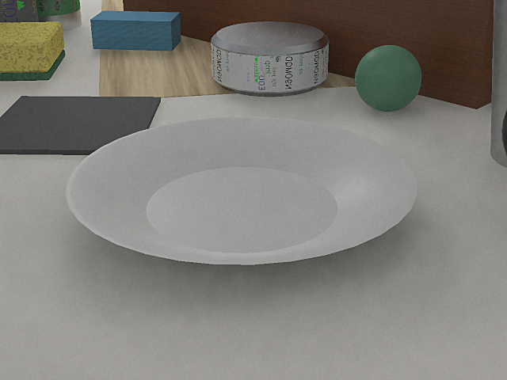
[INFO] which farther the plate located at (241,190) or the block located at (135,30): the block
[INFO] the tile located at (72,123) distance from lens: 470 mm
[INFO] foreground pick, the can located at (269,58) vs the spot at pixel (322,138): the spot at pixel (322,138)
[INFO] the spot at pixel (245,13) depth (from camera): 617 mm
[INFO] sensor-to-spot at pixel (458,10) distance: 484 mm
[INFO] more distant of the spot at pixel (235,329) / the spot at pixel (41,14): the spot at pixel (41,14)
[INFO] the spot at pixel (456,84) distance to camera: 501 mm
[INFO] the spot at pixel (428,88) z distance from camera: 517 mm
